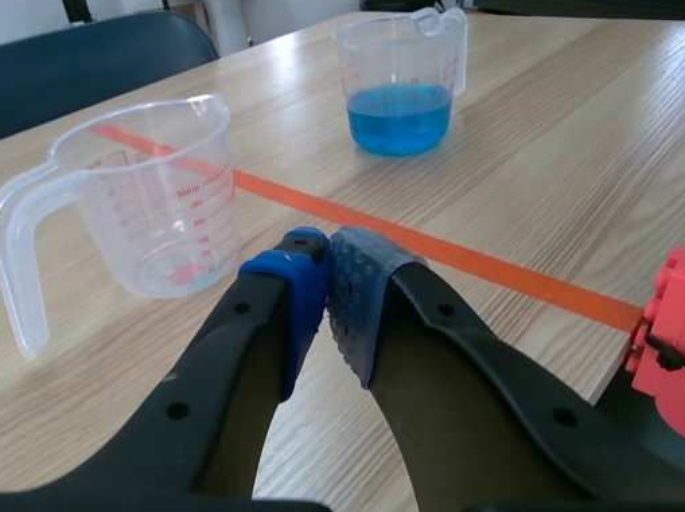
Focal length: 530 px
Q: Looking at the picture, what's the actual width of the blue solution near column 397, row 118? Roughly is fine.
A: I'd put it at 7 cm.
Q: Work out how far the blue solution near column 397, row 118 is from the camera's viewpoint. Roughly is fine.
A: That's 38 cm.
